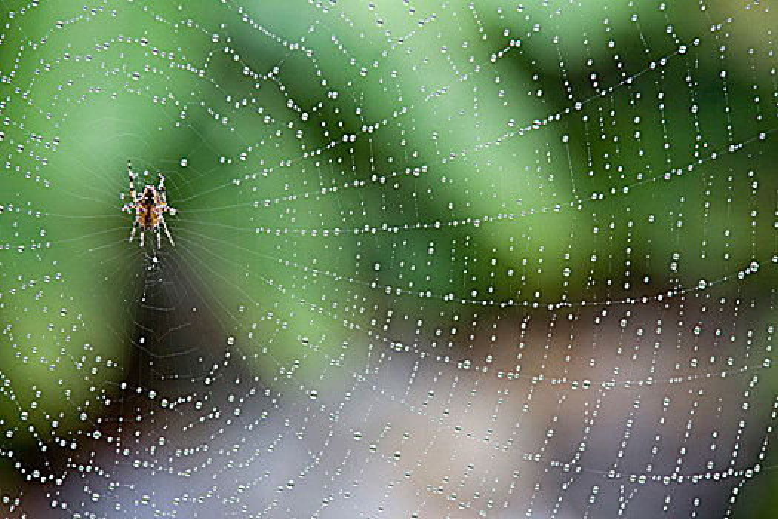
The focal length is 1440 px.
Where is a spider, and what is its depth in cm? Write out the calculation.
Position in the image: (148, 208)
Opposite edges: (129, 160), (157, 248)
Size in pixels = √((157 − 129)² + (248 − 160)²) = 92 px
Actual size ≈ 2.1 cm
Depth = focal length × actual size / size in pixels = 1440 × 2.1 / 92 = 32.9 cm
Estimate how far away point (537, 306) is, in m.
0.39
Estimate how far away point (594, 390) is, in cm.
40.9
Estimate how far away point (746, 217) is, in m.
0.36
